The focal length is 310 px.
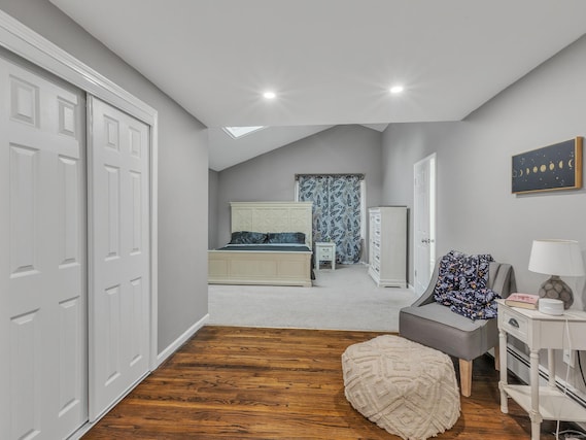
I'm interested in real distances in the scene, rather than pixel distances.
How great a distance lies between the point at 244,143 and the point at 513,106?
474cm

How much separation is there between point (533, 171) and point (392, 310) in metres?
2.42

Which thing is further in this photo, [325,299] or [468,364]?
[325,299]

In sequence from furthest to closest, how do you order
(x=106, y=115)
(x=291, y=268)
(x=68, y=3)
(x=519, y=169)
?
1. (x=291, y=268)
2. (x=519, y=169)
3. (x=106, y=115)
4. (x=68, y=3)

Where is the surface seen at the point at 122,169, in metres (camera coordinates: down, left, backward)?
(-0.33, 1.13, -2.04)

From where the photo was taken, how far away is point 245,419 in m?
1.89

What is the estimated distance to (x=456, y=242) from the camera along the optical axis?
135 inches

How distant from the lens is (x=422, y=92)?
2591mm

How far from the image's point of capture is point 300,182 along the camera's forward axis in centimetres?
774

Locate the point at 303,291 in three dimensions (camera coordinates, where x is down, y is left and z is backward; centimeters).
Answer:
(116, -16, -510)

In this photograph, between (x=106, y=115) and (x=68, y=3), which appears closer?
(x=68, y=3)

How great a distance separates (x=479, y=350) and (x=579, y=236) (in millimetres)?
960

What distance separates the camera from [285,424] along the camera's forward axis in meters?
1.86

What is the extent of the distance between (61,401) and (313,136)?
6964mm

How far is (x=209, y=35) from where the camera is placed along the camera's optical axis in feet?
5.82

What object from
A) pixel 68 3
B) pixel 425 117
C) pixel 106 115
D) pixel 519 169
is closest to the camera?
pixel 68 3

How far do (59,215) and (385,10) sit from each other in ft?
6.38

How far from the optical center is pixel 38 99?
1.44 meters

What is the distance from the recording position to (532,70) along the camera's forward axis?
2.22 metres

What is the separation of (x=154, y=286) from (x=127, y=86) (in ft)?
4.79

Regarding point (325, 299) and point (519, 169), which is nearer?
point (519, 169)

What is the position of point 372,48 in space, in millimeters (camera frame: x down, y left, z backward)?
(-1057, -489, -1936)

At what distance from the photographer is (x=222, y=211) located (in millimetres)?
7702
